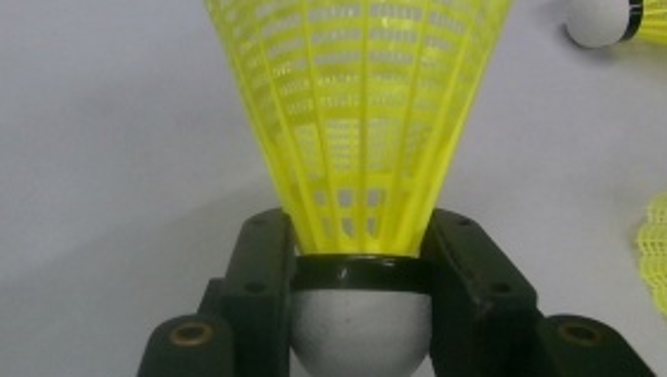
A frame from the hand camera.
The estimated depth of the surface at (141, 314) from the camera is 14 centimeters.
The estimated depth of the surface at (8, 202) from the camera is 14 centimeters.
The yellow shuttlecock seen at (361, 79) appears at a camera distance of 8 centimeters.
In this image, the depth of the surface at (307, 157) is roughly 8 centimeters.
From where the picture was taken, the surface at (582, 105) is about 23 centimeters away.
The depth of the surface at (454, 98) is 8 centimeters.
Checking the surface at (409, 77) against the surface at (179, 98), the farther from the camera turns out to be the surface at (179, 98).
